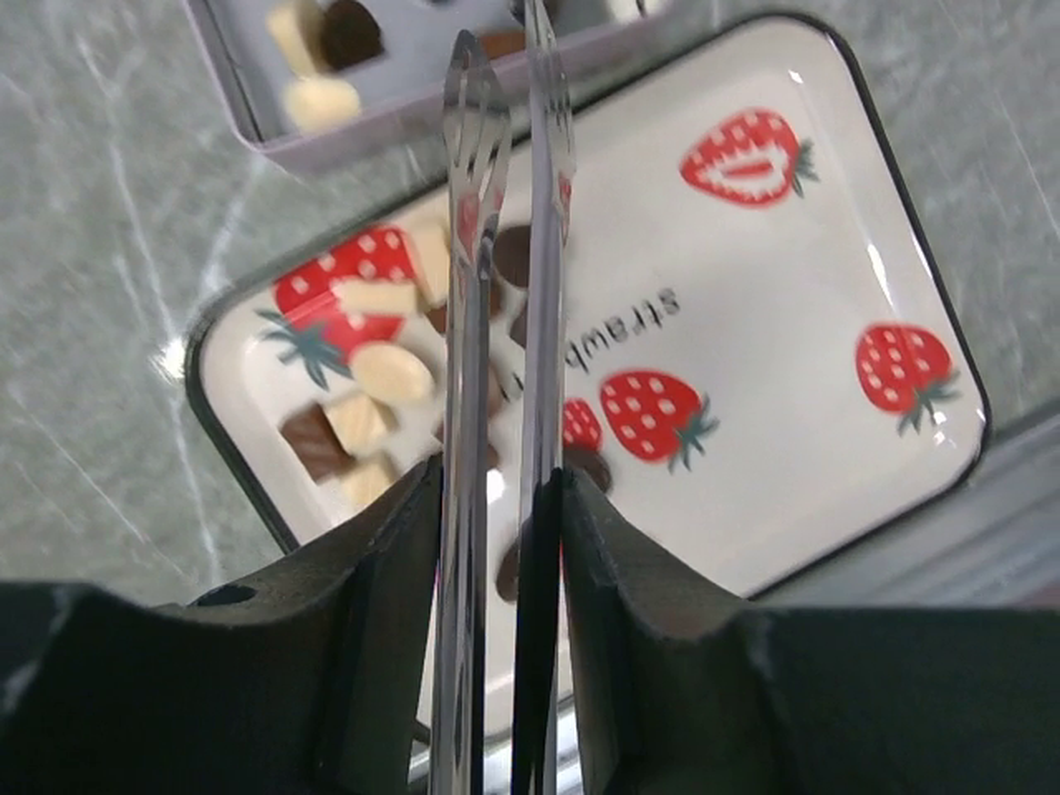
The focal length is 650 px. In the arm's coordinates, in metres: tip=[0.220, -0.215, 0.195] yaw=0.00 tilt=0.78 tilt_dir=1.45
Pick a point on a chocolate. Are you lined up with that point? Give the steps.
Chocolate: at (307, 431)
Spot straight below the gripper: (502, 478)
Offset right in the picture ≈ -0.082 m
Offset up in the picture ≈ -0.014 m (as if seen from straight overhead; perspective puts the point's pixel above the landing spot)
Picture right, in the arm's axes = (cos(yaw), sin(yaw)) = (cos(0.00), sin(0.00)) = (1.000, 0.000)
Picture up, in the arm's axes = (-sin(yaw), cos(yaw)) = (0.000, 1.000)
Move = offset right × picture right + offset up × picture up = -0.082 × (1.000, 0.000) + (-0.014) × (0.000, 1.000) = (-0.082, -0.014) m
Goal = tip + move = (0.220, -0.215) + (-0.082, -0.014) = (0.138, -0.229) m
Distance to move = √((-0.082)² + (-0.014)²) = 0.083 m
Lined up (within 0.02 m)? 0.083 ≥ 0.02, so no
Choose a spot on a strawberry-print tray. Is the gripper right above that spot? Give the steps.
Strawberry-print tray: at (774, 393)
Spot straight below the gripper: (502, 478)
Offset right in the picture ≈ 0.155 m
Offset up in the picture ≈ 0.002 m
Picture right, in the arm's axes = (cos(yaw), sin(yaw)) = (cos(0.00), sin(0.00)) = (1.000, 0.000)
Picture up, in the arm's axes = (-sin(yaw), cos(yaw)) = (0.000, 1.000)
Move = offset right × picture right + offset up × picture up = 0.155 × (1.000, 0.000) + 0.002 × (0.000, 1.000) = (0.155, 0.002) m
Goal = tip + move = (0.220, -0.215) + (0.155, 0.002) = (0.375, -0.213) m
Distance to move = √(0.155² + 0.002²) = 0.155 m
Lined up (within 0.02 m)? 0.155 ≥ 0.02, so no
